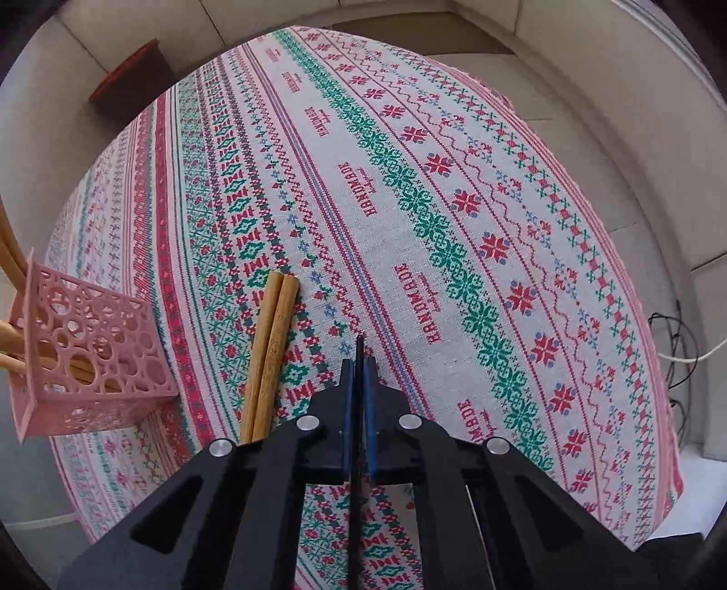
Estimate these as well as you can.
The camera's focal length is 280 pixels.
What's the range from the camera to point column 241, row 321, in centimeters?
approximately 14.0 cm
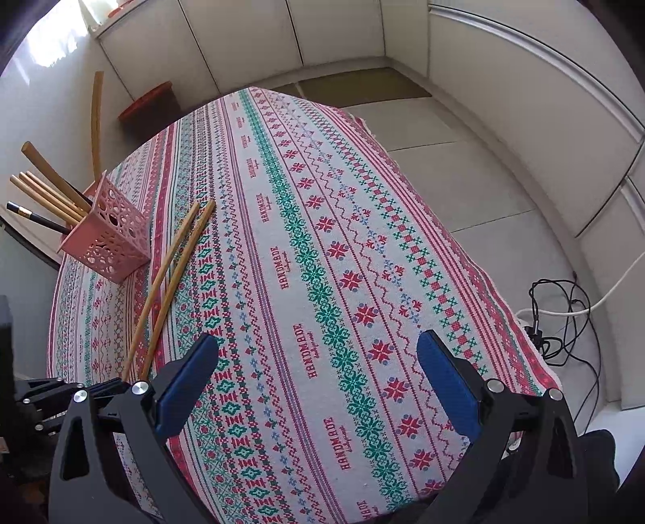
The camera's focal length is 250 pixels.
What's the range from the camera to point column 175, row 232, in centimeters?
approximately 25.3 cm
